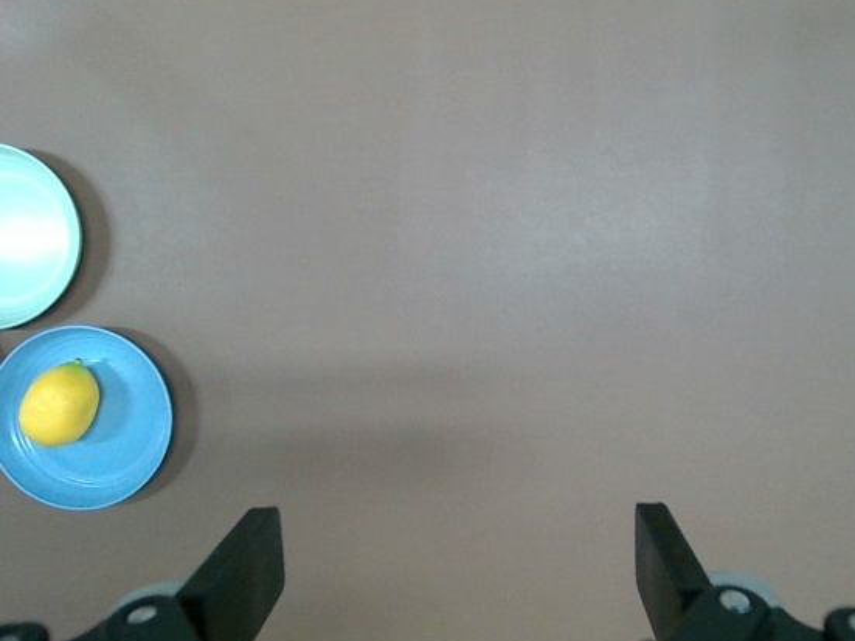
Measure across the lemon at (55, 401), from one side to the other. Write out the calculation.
Actual size ≈ 7.2 cm
Edge pixels: (35, 380), (86, 432)
Size in the image = sqrt((86 - 35)^2 + (432 - 380)^2) = 73 px
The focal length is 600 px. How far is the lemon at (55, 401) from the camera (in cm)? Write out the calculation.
Distance from the camera = focal length * actual size / size in the image = 600 * 7.2 / 73 = 59.2 cm
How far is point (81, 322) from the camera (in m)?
0.660
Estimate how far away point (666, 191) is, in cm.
64.4
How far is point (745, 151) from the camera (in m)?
0.641
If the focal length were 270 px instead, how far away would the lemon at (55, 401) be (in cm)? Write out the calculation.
Distance from the camera = focal length * actual size / size in the image = 270 * 7.2 / 73 = 26.6 cm
